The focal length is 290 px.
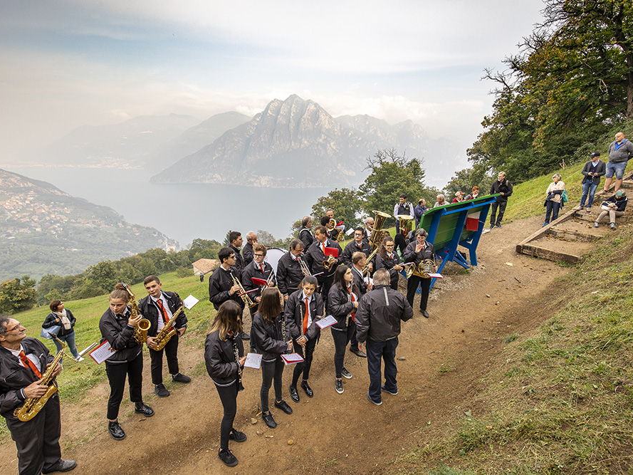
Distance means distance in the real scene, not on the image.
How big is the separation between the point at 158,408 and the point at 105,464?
3.49ft

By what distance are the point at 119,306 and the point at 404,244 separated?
22.6 ft

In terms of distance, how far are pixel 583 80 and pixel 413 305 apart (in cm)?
2059

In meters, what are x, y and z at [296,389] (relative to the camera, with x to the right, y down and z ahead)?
(-0.36, 2.80, 5.36)

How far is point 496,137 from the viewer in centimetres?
2819

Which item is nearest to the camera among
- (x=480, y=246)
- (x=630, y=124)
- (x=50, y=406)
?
(x=50, y=406)

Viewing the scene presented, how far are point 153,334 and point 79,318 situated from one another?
78.3ft

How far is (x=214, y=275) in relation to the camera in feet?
19.7

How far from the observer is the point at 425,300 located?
24.5ft

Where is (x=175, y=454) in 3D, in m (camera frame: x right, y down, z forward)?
(-2.08, 3.22, 4.34)

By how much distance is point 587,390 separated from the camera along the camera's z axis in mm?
3135

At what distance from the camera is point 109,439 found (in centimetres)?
463

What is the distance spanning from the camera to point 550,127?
20567 millimetres

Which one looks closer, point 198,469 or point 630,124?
point 198,469

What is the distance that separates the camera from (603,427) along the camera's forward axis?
8.87ft

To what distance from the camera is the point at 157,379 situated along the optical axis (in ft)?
18.2

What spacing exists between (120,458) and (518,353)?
243 inches

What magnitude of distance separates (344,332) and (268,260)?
10.8 feet

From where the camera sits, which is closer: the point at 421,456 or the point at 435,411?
the point at 421,456

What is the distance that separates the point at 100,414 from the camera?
524cm

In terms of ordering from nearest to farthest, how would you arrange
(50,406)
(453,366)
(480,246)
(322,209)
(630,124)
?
1. (50,406)
2. (453,366)
3. (480,246)
4. (630,124)
5. (322,209)

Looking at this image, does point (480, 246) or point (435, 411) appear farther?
point (480, 246)

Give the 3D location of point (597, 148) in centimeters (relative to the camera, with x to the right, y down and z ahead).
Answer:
(1754, -554, 1814)
